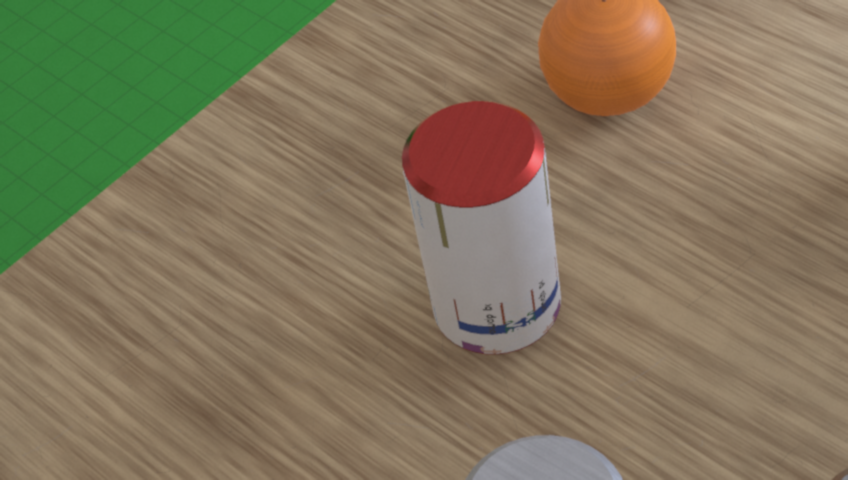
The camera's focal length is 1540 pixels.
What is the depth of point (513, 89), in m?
0.899
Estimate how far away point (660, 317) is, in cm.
78.1
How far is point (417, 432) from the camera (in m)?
0.756
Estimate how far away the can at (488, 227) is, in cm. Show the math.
True size ≈ 6.4 cm
Edges: (417, 235), (552, 220)
Apparent size = √((552 - 417)² + (235 - 220)²) = 136 px
Depth = focal length × true size / apparent size = 1540 × 6.4 / 136 = 72.5 cm
